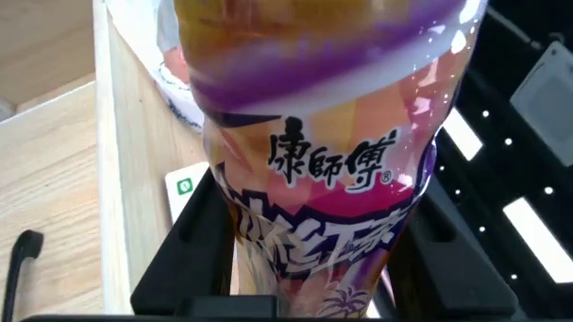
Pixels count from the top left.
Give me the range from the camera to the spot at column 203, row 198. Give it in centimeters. 9.4 centimetres.
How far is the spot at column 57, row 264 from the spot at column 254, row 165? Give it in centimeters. 26.4 centimetres.
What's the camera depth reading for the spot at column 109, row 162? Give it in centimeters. 28.3 centimetres.
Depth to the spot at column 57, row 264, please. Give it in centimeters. 24.5 centimetres.
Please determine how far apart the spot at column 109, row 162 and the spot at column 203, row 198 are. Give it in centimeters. 23.4 centimetres.
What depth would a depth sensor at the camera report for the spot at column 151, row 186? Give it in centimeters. 33.0 centimetres.
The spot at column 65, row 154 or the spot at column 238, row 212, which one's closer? The spot at column 238, row 212.
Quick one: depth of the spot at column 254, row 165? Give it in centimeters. 6.9 centimetres.
